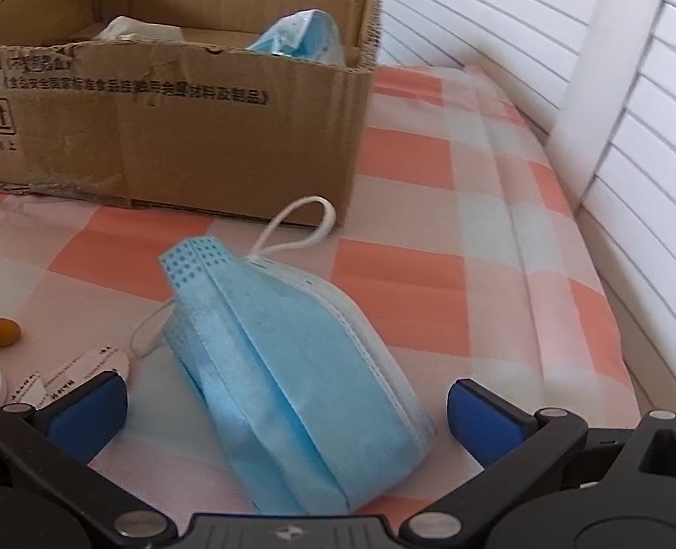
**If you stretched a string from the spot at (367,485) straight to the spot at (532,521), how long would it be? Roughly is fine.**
66mm

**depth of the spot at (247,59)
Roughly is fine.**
163mm

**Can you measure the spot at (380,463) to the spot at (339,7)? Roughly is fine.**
359mm

